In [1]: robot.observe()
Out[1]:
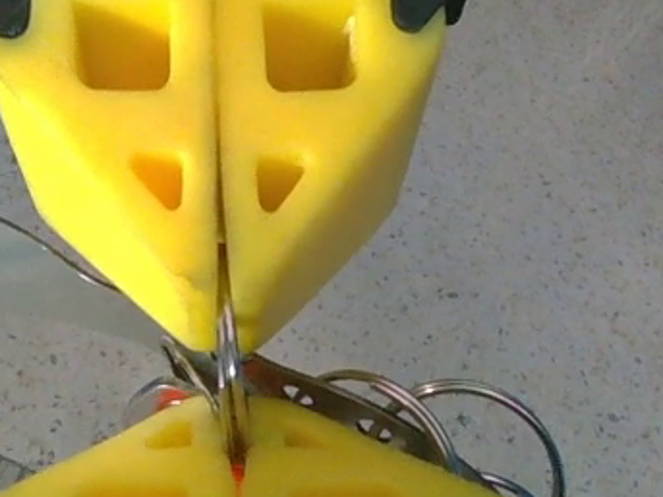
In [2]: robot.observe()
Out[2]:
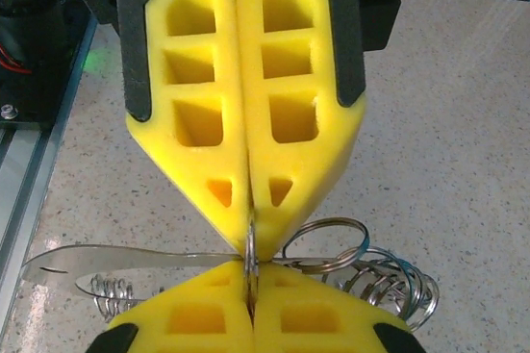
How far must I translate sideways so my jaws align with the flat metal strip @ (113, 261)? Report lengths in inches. 3.8 inches left
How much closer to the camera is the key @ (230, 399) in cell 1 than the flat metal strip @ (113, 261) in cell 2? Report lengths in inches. 7.3 inches
